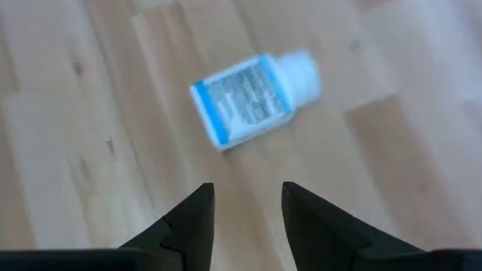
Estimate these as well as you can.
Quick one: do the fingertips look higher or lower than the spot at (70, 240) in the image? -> The fingertips are higher in the image.
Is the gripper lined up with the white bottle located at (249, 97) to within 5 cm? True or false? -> true
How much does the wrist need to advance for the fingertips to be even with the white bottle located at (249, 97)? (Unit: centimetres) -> About 8.8 cm, forward only.
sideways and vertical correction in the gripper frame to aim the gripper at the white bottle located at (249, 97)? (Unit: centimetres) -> Move the gripper 0.7 cm right and 2.3 cm up.
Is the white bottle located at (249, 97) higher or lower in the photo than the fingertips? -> In the photo, the white bottle located at (249, 97) appears higher than the fingertips.
